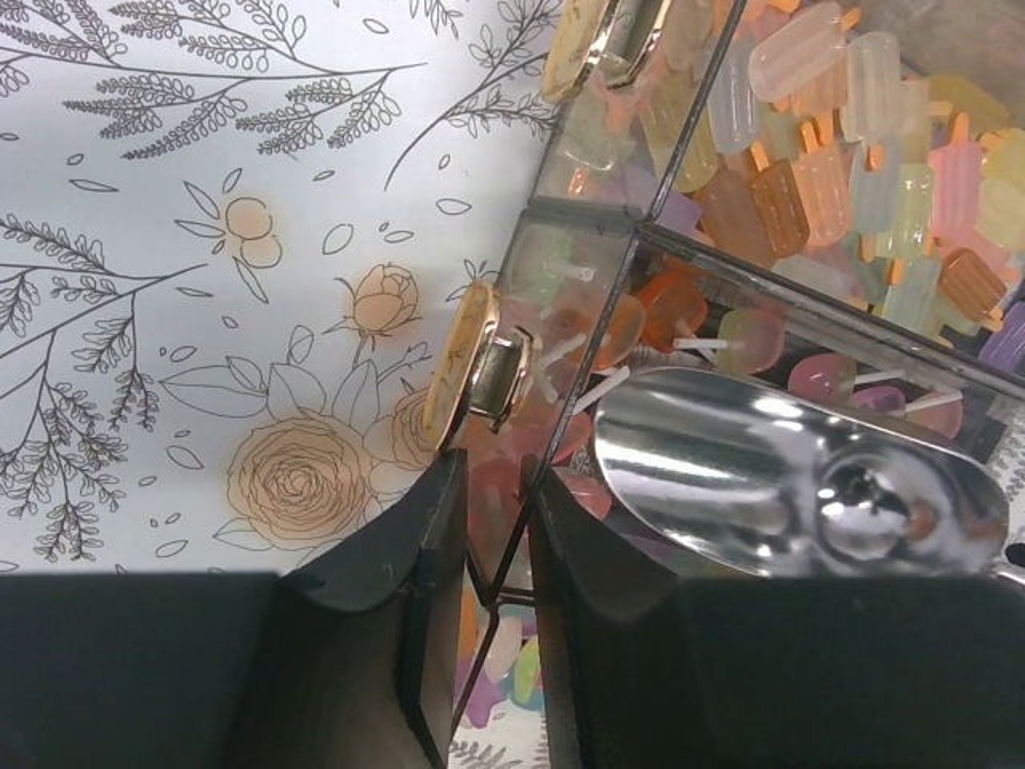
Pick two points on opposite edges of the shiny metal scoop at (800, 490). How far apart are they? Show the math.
Real span ~ 12.2 cm
Endpoints: (595, 433), (1001, 546)
Span in the image = sqrt((1001 - 595)**2 + (546 - 433)**2) = 421 px
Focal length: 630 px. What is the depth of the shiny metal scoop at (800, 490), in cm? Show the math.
Depth = focal length * real span / span in the image = 630 * 12.2 / 421 = 18.3 cm
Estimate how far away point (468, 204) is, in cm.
16.4
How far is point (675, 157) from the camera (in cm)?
12.4
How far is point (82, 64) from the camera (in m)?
0.133
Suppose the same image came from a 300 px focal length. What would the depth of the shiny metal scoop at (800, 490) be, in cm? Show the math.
Depth = focal length * real span / span in the image = 300 * 12.2 / 421 = 8.7 cm
